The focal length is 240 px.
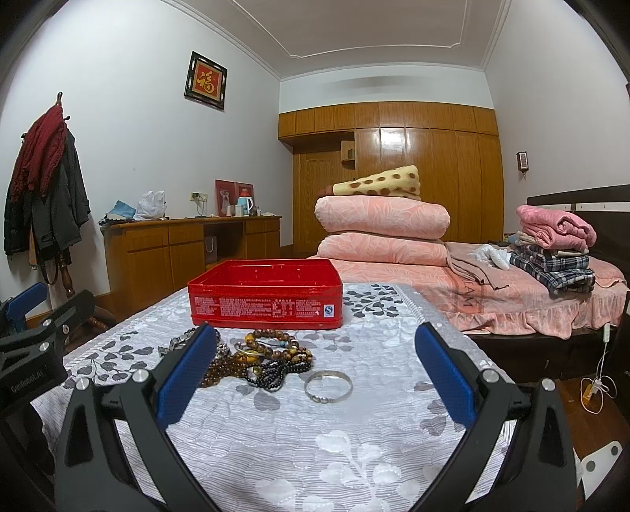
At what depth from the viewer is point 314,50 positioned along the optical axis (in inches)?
104.57

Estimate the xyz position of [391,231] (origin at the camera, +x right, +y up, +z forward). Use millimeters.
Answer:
(341, 122, 1057)

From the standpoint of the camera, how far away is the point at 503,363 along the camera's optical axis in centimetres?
67.8

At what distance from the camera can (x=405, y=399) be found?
0.630ft

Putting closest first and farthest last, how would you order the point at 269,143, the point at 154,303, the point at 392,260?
1. the point at 392,260
2. the point at 154,303
3. the point at 269,143

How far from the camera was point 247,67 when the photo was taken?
2.624 metres

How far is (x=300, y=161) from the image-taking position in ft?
13.618

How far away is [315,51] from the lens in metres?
2.687

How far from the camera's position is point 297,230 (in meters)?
4.358

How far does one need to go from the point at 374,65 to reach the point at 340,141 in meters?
1.546

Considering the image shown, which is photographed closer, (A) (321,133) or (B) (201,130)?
(B) (201,130)

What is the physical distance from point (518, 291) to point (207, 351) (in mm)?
1029

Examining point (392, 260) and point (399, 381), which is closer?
point (399, 381)

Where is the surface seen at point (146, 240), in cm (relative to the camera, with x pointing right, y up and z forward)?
(-117.5, 12.2, 137.3)

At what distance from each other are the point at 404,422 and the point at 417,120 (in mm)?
3789

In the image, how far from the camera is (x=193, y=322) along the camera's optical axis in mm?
347
